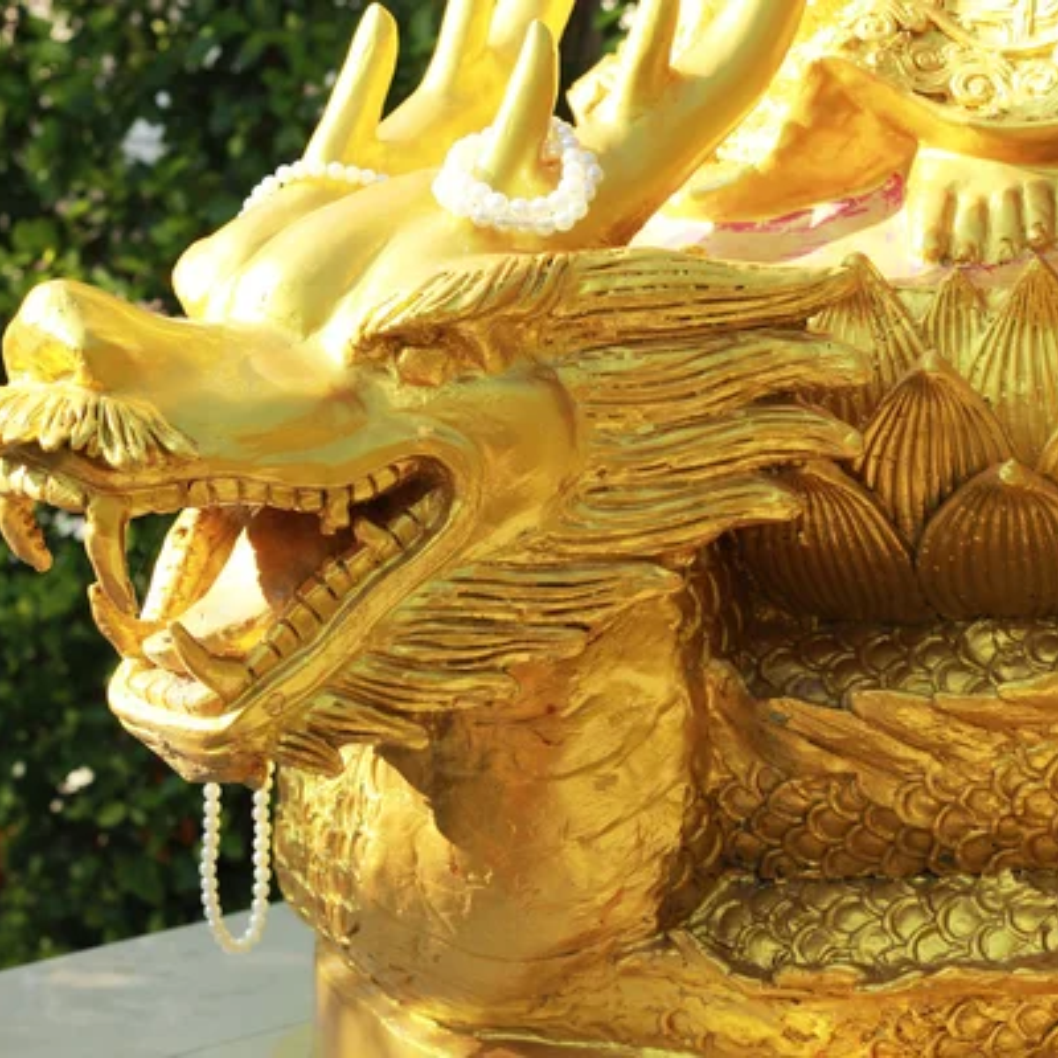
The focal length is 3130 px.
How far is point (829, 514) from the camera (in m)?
1.57
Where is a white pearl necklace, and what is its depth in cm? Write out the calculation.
Pixel: (255, 860)
Edges: (234, 953), (268, 765)
Apparent size = sqrt((268 - 234)^2 + (953 - 765)^2) = 191 px
Physical size ≈ 10.5 cm
Depth = focal length * physical size / apparent size = 3130 * 10.5 / 191 = 172.1 cm
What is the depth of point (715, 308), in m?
1.51
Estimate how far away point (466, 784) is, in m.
1.58
